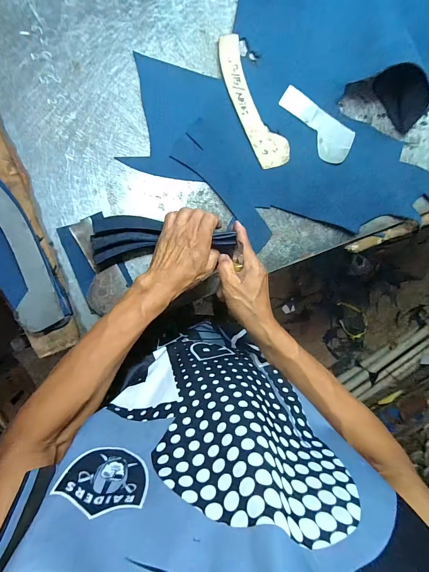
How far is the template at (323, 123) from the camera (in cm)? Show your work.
Edge pixels: (279, 101), (348, 154)
True span: about 14.4 cm
Span in pixels = sqrt((348 - 279)^2 + (154 - 101)^2) = 87 px
Focal length: about 290 px
Distance = focal length * true span / span in pixels = 290 * 14.4 / 87 = 48.0 cm
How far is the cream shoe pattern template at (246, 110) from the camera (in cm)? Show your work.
Edge pixels: (221, 36), (280, 166)
True span: about 22.9 cm
Span in pixels = sqrt((280 - 221)^2 + (166 - 36)^2) = 143 px
Distance = focal length * true span / span in pixels = 290 * 22.9 / 143 = 46.4 cm
